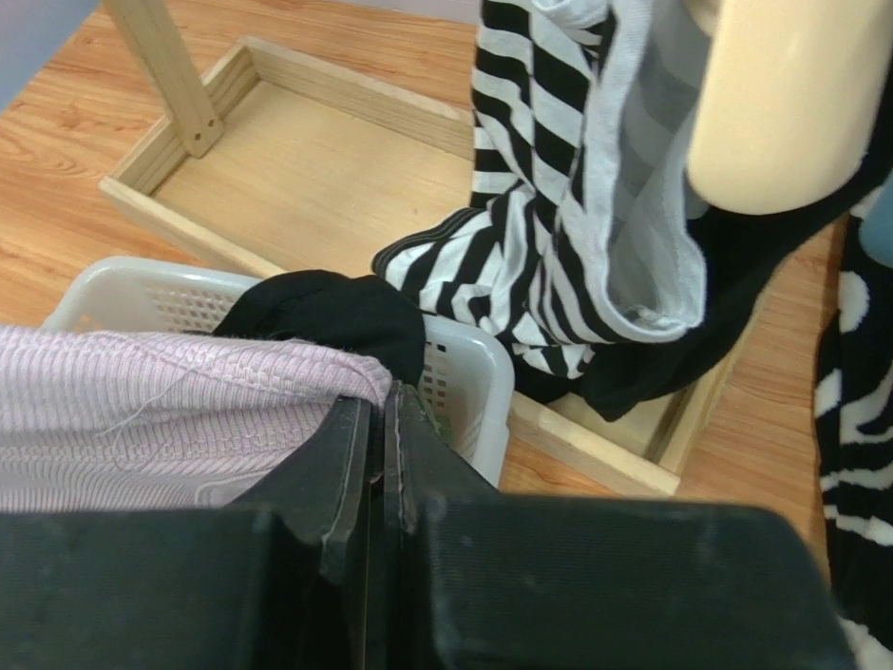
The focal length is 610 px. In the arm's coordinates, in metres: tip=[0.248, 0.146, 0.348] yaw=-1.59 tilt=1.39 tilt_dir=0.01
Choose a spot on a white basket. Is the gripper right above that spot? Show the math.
White basket: pixel (132, 293)
Where the gripper would land: (444, 571)
Gap right in the image ≈ -0.236 m
Gap up in the image ≈ 0.204 m
Image right, in the arm's axes = (cos(yaw), sin(yaw)) = (cos(-1.59), sin(-1.59)) = (-0.019, -1.000)
Image up, in the arm's axes = (-sin(yaw), cos(yaw)) = (1.000, -0.019)
Move = gap right · image right + gap up · image up = -0.236 · (-0.019, -1.000) + 0.204 · (1.000, -0.019) = (0.208, 0.232) m
Goal = tip + move = (0.248, 0.146) + (0.208, 0.232) = (0.456, 0.378) m
Length of the move = √(0.208² + 0.232²) = 0.312 m
Lined up (within 0.02 m)? 0.312 ≥ 0.02, so no
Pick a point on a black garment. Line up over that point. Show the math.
Black garment: pixel (348, 315)
Where the gripper would land: (444, 571)
Gap right in the image ≈ -0.052 m
Gap up in the image ≈ 0.151 m
Image right, in the arm's axes = (cos(yaw), sin(yaw)) = (cos(-1.59), sin(-1.59)) = (-0.019, -1.000)
Image up, in the arm's axes = (-sin(yaw), cos(yaw)) = (1.000, -0.019)
Move = gap right · image right + gap up · image up = -0.052 · (-0.019, -1.000) + 0.151 · (1.000, -0.019) = (0.152, 0.049) m
Goal = tip + move = (0.248, 0.146) + (0.152, 0.049) = (0.400, 0.195) m
Length of the move = √(0.152² + 0.049²) = 0.160 m
Already lined up (within 0.02 m)? 0.160 ≥ 0.02, so no
